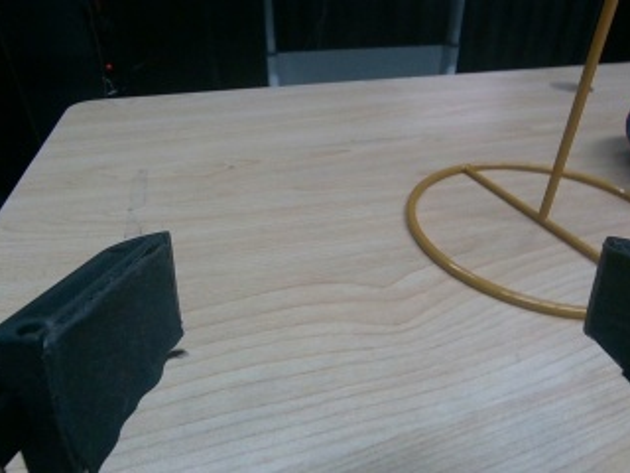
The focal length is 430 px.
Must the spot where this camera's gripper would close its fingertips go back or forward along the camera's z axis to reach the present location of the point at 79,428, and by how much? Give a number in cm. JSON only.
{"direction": "back", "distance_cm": 5.0}

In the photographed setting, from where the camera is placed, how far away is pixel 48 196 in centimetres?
28.9

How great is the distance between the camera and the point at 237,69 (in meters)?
1.602

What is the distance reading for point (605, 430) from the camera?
0.140 m

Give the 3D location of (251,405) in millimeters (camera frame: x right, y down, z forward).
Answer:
(-23, 61, 155)

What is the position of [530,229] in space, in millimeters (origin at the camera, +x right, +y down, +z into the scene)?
(127, -4, 243)

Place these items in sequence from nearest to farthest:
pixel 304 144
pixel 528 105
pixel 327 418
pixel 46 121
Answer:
pixel 327 418 → pixel 304 144 → pixel 528 105 → pixel 46 121

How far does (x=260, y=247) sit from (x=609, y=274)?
17.8cm

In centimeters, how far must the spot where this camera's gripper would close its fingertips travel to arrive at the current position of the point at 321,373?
7.1

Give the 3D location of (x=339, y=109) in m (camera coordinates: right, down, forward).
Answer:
(0.025, -0.128, 0.429)

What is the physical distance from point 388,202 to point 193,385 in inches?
6.46

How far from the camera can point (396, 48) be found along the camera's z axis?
1.727 m

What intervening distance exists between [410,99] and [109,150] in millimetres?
295

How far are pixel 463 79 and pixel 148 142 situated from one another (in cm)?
37.7

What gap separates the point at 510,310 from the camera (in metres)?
0.190

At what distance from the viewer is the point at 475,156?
329 mm

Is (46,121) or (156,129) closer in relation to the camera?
(156,129)

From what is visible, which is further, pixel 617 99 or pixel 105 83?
pixel 105 83

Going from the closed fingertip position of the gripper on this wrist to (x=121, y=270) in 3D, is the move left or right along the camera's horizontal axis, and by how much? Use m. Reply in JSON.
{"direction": "left", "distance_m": 0.050}

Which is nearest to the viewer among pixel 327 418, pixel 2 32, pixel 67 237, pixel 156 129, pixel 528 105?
pixel 327 418

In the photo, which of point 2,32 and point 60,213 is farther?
point 2,32

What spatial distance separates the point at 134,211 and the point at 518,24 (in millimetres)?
2464

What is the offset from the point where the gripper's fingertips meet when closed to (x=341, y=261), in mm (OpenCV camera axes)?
(-3, 5, 112)

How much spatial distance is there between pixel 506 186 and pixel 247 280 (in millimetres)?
190

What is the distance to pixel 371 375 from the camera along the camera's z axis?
164 mm

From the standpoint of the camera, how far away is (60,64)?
118.2 centimetres

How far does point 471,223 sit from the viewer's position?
249 mm
